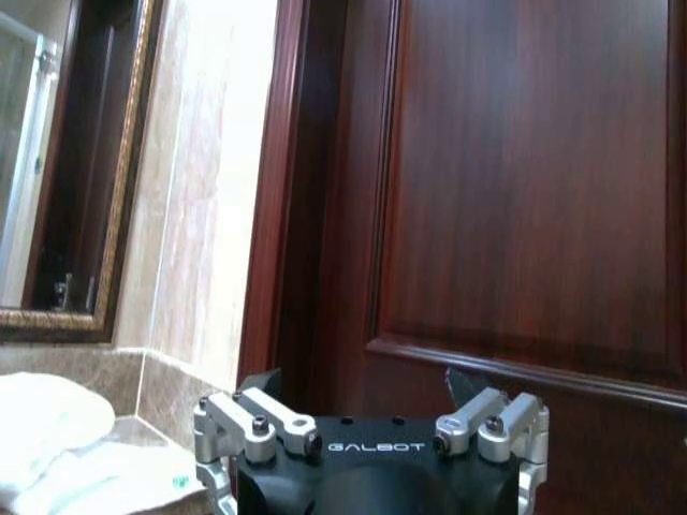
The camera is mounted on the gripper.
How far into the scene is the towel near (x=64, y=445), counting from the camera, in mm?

~524 millimeters

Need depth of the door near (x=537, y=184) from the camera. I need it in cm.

~46.7 centimeters

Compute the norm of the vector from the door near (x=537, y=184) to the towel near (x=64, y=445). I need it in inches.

~29.3 inches

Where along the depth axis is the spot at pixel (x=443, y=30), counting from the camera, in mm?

~586 millimeters

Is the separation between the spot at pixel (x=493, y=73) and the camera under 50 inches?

Yep

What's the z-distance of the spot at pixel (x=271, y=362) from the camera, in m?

~0.594 meters

